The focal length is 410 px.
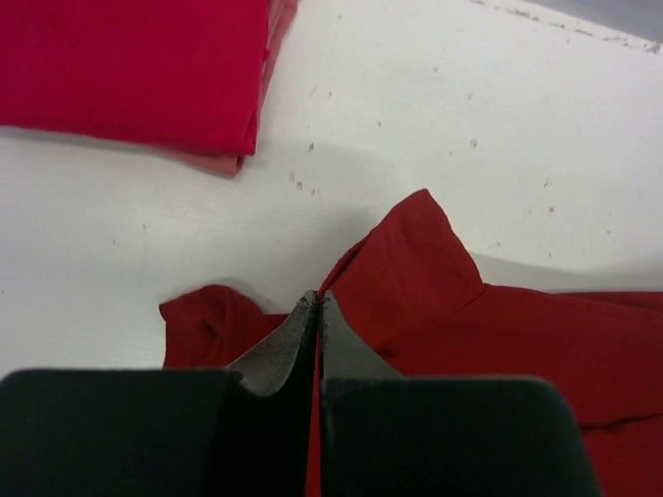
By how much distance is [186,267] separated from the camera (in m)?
0.362

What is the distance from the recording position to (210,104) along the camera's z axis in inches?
12.40

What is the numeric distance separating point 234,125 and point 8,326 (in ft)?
0.848

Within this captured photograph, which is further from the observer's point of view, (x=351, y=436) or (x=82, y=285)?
(x=82, y=285)

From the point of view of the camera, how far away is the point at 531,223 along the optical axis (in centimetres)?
41.5

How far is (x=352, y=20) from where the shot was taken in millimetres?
386

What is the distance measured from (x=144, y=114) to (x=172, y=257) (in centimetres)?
12.2

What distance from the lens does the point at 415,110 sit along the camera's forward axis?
0.396 meters

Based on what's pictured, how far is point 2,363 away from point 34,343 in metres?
0.030

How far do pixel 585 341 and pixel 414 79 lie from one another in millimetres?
295

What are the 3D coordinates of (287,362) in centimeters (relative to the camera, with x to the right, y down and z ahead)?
(-1.1, 2.3, 8.4)

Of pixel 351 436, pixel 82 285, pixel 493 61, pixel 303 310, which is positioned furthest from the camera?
pixel 493 61

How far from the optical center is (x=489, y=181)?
1.337 feet

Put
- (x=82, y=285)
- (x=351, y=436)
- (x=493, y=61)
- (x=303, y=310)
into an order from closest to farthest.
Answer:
(x=351, y=436) → (x=303, y=310) → (x=82, y=285) → (x=493, y=61)

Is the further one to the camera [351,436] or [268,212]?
[268,212]

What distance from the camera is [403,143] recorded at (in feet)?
1.292

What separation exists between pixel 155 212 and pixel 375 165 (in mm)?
207

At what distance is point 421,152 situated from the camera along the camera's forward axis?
1.301ft

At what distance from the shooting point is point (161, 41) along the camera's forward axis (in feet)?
1.015

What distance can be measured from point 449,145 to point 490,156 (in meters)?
0.046

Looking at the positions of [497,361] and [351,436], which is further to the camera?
[497,361]

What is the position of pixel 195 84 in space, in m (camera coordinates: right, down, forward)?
(-0.112, -0.131, 0.313)

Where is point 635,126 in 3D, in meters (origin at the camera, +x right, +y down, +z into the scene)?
(0.323, -0.136, 0.433)
